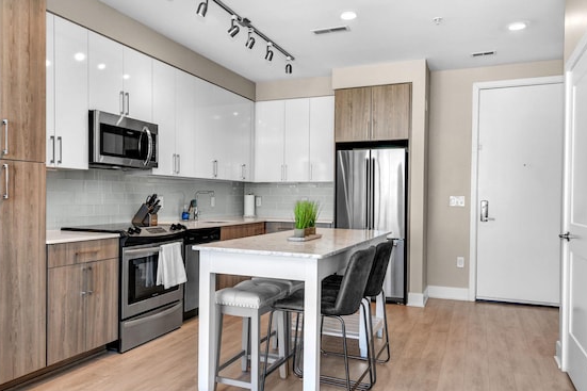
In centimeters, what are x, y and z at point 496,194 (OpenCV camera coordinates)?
(223, -1, 528)

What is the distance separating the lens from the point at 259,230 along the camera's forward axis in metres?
5.41

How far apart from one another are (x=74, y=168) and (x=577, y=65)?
339cm

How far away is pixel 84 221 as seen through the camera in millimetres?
3840

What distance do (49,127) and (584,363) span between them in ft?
11.7

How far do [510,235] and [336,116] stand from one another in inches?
91.0

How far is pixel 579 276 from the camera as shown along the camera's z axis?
2848mm

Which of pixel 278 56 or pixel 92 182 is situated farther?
pixel 278 56

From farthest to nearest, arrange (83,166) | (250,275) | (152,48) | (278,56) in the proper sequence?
(278,56) → (152,48) → (83,166) → (250,275)

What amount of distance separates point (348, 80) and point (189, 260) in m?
2.71

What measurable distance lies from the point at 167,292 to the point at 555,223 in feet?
13.2

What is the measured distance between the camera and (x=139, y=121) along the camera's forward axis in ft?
12.7

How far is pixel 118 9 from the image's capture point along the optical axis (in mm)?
3675

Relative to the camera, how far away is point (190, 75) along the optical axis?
4.64 metres

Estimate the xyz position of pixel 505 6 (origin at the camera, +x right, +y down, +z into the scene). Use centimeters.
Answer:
(160, -143, 367)

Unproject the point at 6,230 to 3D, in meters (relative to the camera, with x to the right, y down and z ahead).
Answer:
(-1.59, 0.19, 2.56)

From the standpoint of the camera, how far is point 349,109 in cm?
535

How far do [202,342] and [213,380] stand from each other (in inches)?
9.0

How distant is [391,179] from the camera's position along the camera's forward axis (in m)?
5.13

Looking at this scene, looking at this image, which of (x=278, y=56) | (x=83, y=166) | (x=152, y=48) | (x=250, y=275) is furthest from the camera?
(x=278, y=56)

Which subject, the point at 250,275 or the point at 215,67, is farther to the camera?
the point at 215,67

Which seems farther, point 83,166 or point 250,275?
point 83,166

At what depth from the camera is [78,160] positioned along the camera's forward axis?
3367 millimetres
